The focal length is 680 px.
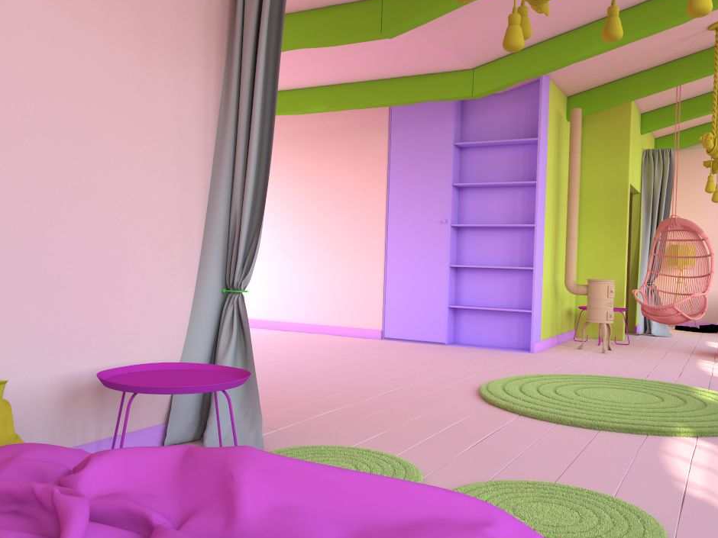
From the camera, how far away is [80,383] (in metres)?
2.88

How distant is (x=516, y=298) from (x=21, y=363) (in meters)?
5.92

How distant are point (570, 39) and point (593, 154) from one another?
3.07m

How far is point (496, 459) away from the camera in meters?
3.26

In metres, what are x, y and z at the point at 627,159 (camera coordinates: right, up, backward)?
(3.56, 1.46, -8.95)

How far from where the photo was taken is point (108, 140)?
9.72 ft

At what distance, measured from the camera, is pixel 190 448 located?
1.58m

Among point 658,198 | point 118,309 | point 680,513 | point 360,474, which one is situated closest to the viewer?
point 360,474

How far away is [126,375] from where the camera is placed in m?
2.80

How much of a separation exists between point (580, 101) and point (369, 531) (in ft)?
25.9

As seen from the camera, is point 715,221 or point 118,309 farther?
point 715,221

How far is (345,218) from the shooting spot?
8.51 metres

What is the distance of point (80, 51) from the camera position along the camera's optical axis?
111 inches

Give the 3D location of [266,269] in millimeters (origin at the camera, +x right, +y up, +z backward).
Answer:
(-1234, -10, -9097)

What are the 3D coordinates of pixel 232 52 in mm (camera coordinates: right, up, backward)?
(-667, 1144, -3581)

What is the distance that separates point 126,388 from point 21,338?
1.69 ft

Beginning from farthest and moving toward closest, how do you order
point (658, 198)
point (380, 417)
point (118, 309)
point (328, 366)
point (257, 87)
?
point (658, 198) > point (328, 366) > point (380, 417) > point (257, 87) > point (118, 309)

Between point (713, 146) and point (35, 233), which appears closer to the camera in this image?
point (35, 233)

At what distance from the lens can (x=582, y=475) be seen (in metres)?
3.03

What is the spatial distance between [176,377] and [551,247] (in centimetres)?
600

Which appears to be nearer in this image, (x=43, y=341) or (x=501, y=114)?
(x=43, y=341)

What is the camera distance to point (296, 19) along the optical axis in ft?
17.9

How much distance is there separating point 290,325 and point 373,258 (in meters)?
1.49
